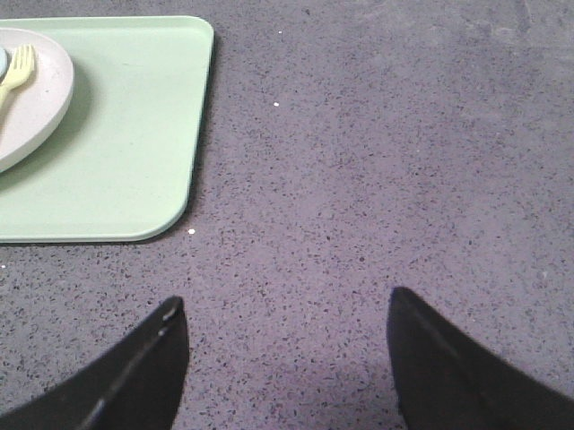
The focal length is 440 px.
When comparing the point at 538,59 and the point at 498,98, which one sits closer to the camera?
the point at 498,98

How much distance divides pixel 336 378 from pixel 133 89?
0.301 metres

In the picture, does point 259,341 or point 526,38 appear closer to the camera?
point 259,341

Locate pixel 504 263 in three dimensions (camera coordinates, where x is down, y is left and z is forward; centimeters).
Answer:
(3.8, -14.0, 28.3)

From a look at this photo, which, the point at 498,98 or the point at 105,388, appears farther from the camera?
the point at 498,98

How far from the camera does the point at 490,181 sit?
1.061 feet

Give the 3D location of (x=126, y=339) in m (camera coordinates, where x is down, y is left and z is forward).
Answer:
(0.027, 0.032, 0.090)

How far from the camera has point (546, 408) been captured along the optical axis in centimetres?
6.3

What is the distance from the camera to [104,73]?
41.3 cm

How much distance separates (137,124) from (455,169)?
256 millimetres

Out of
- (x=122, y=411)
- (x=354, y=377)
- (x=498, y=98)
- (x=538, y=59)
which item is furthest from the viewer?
(x=538, y=59)

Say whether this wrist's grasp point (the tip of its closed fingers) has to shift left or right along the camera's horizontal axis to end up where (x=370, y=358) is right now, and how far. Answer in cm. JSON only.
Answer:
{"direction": "right", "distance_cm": 4.6}

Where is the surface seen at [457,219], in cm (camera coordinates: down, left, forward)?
(1.0, -11.9, 30.4)

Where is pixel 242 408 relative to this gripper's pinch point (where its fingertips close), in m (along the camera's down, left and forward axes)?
(0.076, 0.025, 0.119)

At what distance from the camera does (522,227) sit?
29.9 cm

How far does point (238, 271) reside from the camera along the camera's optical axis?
28.5cm

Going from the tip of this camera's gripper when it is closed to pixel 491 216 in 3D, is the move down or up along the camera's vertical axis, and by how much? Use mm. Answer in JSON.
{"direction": "up", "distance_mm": 24}

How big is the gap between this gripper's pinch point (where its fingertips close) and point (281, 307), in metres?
0.156

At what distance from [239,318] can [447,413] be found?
0.649 ft

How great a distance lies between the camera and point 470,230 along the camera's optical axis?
29.8 centimetres

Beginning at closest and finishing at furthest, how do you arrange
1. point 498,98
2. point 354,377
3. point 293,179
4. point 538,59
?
point 354,377 → point 293,179 → point 498,98 → point 538,59

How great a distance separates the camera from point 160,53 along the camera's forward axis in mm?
429

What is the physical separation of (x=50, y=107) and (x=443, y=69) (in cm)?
34.6

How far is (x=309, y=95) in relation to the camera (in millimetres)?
388

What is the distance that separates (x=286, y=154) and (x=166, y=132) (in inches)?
4.00

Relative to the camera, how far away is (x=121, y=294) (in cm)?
27.8

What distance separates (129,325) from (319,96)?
240mm
